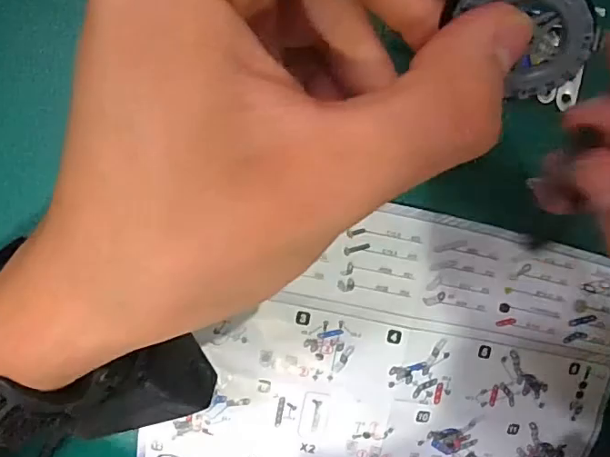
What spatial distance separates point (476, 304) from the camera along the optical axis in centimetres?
24.1

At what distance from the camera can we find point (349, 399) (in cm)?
24.3

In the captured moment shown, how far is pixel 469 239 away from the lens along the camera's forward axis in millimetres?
240

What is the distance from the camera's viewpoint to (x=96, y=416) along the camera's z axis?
189mm

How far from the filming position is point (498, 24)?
10.6cm

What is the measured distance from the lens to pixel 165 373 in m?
0.19
